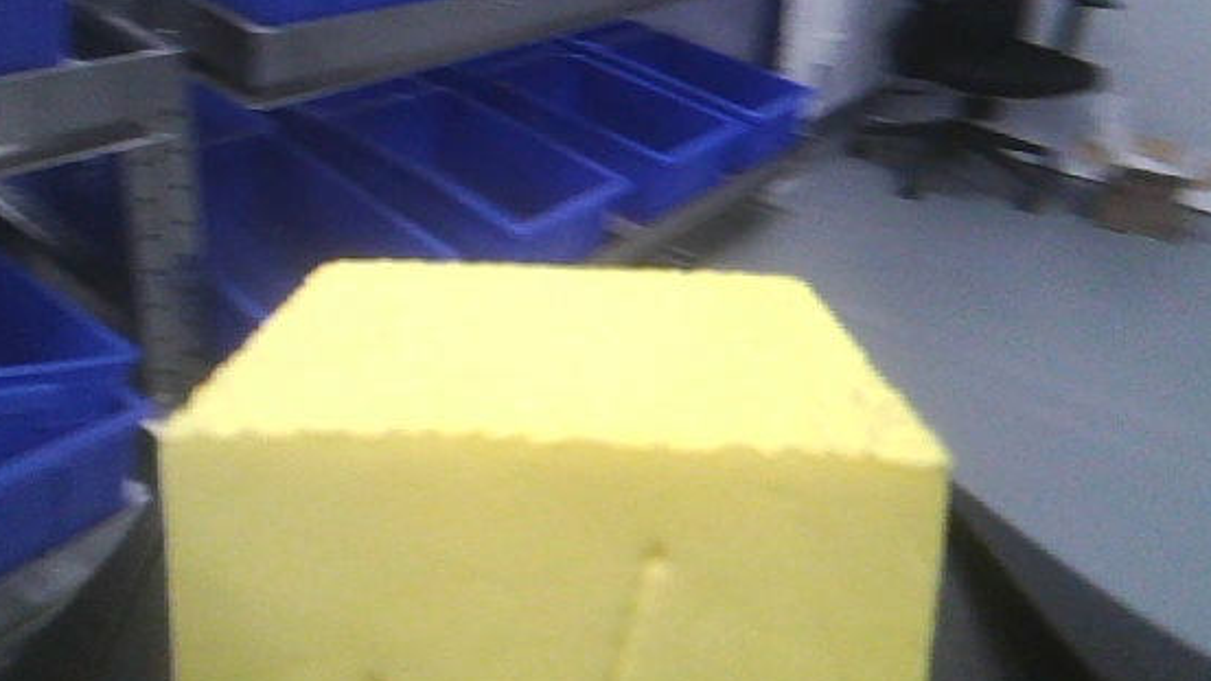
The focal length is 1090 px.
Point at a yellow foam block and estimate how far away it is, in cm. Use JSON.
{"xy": [550, 425], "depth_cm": 7.8}
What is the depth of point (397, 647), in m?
0.080
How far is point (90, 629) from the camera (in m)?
0.088
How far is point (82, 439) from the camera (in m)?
1.039
